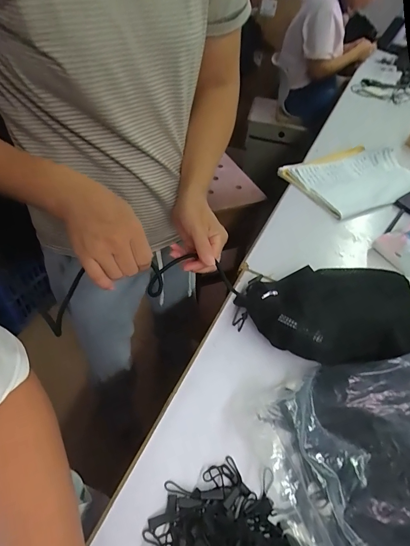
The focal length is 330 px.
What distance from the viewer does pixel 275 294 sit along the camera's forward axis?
1.526 ft

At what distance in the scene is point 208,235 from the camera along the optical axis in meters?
0.45

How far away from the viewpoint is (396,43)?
5.891ft

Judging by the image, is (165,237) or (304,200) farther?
(304,200)

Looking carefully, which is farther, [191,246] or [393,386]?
[191,246]

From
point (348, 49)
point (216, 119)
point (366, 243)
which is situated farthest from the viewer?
point (348, 49)

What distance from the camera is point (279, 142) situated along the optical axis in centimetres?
196.2

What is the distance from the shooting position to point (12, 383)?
25.1cm

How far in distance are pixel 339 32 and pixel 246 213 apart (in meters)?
1.07

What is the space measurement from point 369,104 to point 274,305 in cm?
114.5

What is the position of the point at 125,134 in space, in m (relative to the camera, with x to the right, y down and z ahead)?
(-0.109, -0.188, 0.447)

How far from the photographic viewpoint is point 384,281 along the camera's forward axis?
46.6 cm

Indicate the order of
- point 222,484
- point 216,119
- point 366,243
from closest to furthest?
point 222,484, point 216,119, point 366,243

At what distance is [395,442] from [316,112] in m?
1.85

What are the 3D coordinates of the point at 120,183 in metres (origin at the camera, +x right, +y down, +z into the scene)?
(-0.123, -0.129, 0.472)

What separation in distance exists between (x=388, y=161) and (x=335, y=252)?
377 millimetres

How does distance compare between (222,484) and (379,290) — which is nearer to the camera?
(222,484)

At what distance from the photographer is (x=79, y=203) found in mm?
336

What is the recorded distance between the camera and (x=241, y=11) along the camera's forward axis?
48.9cm

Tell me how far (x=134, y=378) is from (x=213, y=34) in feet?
3.39

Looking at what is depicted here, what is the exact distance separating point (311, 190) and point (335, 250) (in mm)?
175

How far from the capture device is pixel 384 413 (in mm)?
343

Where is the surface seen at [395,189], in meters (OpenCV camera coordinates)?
(0.443, -0.194, 0.792)
